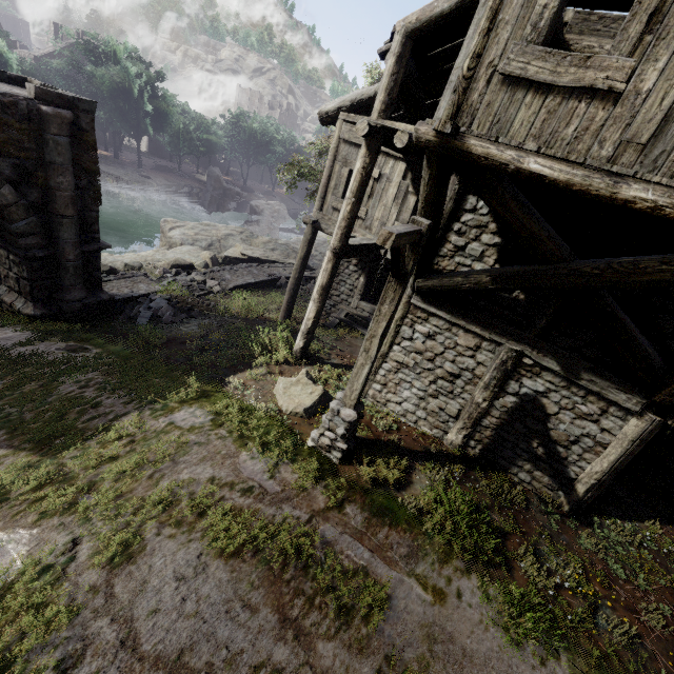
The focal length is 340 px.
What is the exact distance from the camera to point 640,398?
19.1ft

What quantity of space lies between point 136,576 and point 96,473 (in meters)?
1.91

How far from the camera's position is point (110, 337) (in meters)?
9.24

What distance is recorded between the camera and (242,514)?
16.5ft

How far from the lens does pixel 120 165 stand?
4169 cm

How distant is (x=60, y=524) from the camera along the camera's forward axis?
445 cm

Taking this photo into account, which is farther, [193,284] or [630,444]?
[193,284]

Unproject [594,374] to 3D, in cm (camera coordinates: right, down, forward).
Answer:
(467, 68, 611)

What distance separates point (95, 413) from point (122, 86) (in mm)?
47859

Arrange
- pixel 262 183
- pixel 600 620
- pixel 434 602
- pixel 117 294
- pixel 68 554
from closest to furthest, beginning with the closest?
pixel 68 554 → pixel 434 602 → pixel 600 620 → pixel 117 294 → pixel 262 183

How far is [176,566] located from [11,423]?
4.11m

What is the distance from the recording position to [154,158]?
56.2 metres

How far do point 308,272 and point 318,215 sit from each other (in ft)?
41.8

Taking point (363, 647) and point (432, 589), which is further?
point (432, 589)

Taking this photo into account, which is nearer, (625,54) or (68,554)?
(625,54)

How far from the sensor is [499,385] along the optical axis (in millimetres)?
7031

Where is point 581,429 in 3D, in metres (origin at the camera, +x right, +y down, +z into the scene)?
(4.71, 1.77, 6.48)

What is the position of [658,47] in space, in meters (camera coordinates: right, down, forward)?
(3.28, -2.95, 3.43)

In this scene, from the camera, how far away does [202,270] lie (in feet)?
62.2

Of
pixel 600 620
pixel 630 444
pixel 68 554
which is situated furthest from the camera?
pixel 630 444

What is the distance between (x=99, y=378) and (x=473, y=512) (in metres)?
8.03

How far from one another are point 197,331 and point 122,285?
450cm

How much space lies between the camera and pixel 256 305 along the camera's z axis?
13664 millimetres
